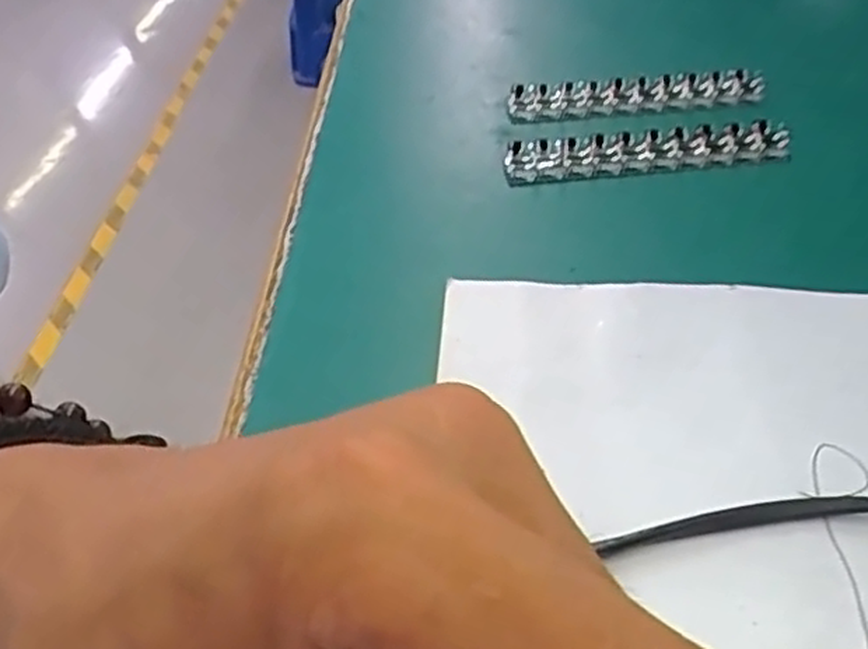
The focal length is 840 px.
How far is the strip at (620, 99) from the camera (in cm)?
36.5
